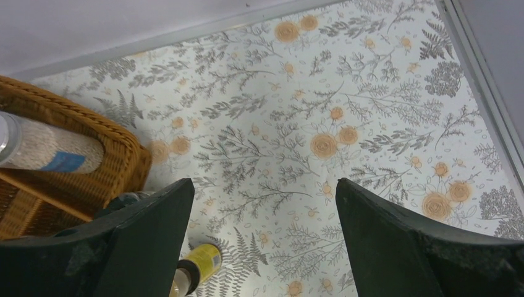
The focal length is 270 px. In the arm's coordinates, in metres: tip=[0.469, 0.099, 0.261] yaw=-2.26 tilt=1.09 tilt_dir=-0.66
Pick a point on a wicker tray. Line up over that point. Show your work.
Wicker tray: at (51, 201)
Going straight down, the gripper lands at: (276, 200)
Offset right in the picture ≈ -0.299 m
Offset up in the picture ≈ -0.002 m
Picture right, in the arm's axes = (cos(yaw), sin(yaw)) = (cos(-2.26), sin(-2.26)) = (-0.636, -0.772)
Picture up, in the arm's axes = (-sin(yaw), cos(yaw)) = (0.772, -0.636)
Move = offset right * picture right + offset up * picture up = -0.299 * (-0.636, -0.772) + (-0.002) * (0.772, -0.636) = (0.189, 0.232) m
Target = tip + move = (0.469, 0.099) + (0.189, 0.232) = (0.658, 0.331) m
Distance to move = sqrt(0.189^2 + 0.232^2) = 0.299 m
Lined up to begin with (within 0.02 m)? 0.299 >= 0.02, so no
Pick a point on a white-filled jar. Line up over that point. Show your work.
White-filled jar: at (41, 146)
Going straight down, the gripper lands at: (276, 200)
Offset right in the picture ≈ -0.269 m
Offset up in the picture ≈ 0.059 m
Picture right, in the arm's axes = (cos(yaw), sin(yaw)) = (cos(-2.26), sin(-2.26)) = (-0.636, -0.772)
Picture up, in the arm's axes = (-sin(yaw), cos(yaw)) = (0.772, -0.636)
Move = offset right * picture right + offset up * picture up = -0.269 * (-0.636, -0.772) + 0.059 * (0.772, -0.636) = (0.217, 0.170) m
Target = tip + move = (0.469, 0.099) + (0.217, 0.170) = (0.686, 0.269) m
Distance to move = sqrt(0.217^2 + 0.170^2) = 0.276 m
Lined up to begin with (within 0.02 m)? 0.276 >= 0.02, so no
